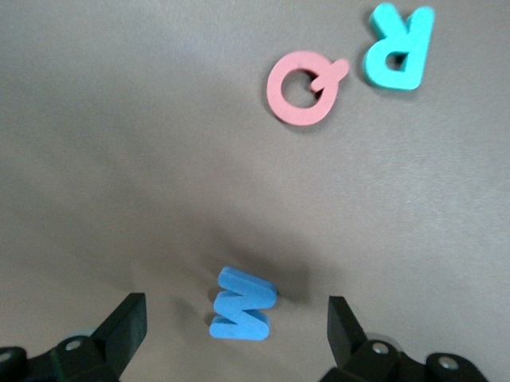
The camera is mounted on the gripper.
### How close are the fingertips to the blue foam letter at (408, 40), distance-wise (mm)? No need to be exact.
153 mm

